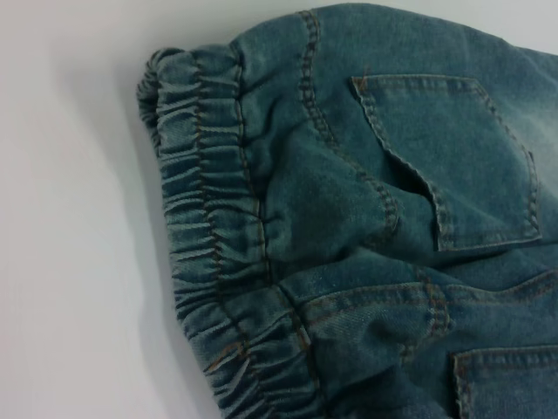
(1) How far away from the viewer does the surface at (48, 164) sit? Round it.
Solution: Approximately 0.21 metres.
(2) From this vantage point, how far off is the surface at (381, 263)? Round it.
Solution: Approximately 0.25 metres.
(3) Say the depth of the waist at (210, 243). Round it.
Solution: Approximately 0.22 metres.
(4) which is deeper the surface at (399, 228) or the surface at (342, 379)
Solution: The surface at (399, 228).
